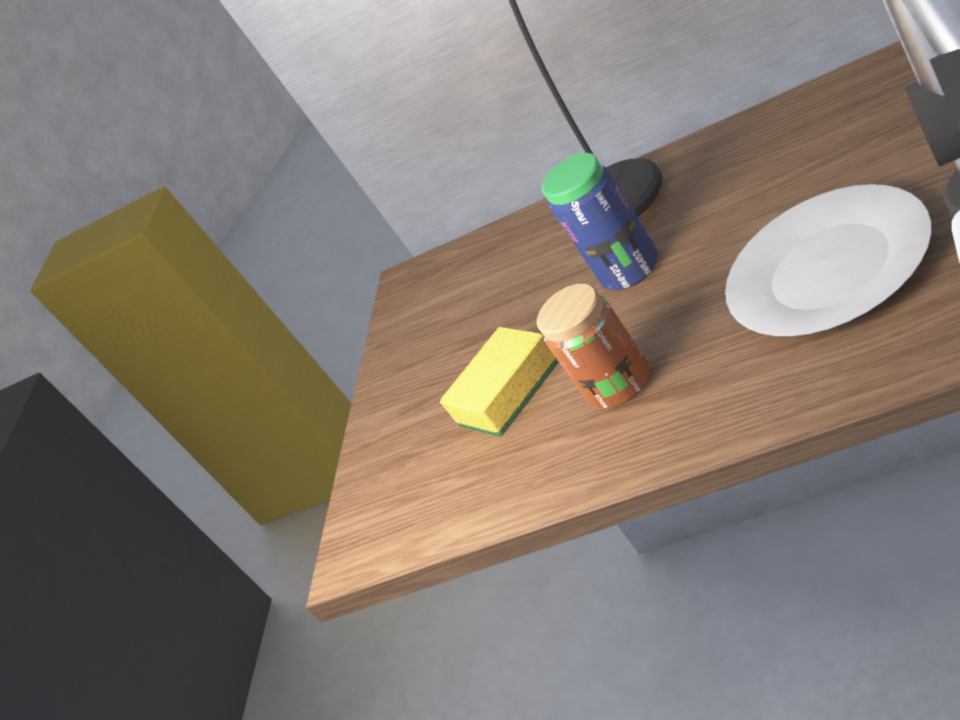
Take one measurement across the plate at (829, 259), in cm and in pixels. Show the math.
Actual size ≈ 19.9 cm
Edge pixels: (729, 309), (926, 211)
Apparent size = √((926 − 729)² + (309 − 211)²) = 220 px
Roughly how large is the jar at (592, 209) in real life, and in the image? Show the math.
Actual size ≈ 15.0 cm
Edge pixels: (561, 162), (640, 281)
Apparent size = √((640 − 561)² + (281 − 162)²) = 143 px
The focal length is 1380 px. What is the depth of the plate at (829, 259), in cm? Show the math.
Distance = focal length × actual size ÷ apparent size = 1380 × 19.9 ÷ 220 = 124.8 cm
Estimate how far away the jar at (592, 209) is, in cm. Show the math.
Distance = focal length × actual size ÷ apparent size = 1380 × 15.0 ÷ 143 = 144.8 cm
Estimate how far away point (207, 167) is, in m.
4.131
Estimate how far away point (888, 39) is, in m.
1.645
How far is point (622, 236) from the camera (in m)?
1.417
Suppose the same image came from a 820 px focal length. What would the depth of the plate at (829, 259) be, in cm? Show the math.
Distance = focal length × actual size ÷ apparent size = 820 × 19.9 ÷ 220 = 74.2 cm
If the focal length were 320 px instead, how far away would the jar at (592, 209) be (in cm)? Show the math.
Distance = focal length × actual size ÷ apparent size = 320 × 15.0 ÷ 143 = 33.6 cm
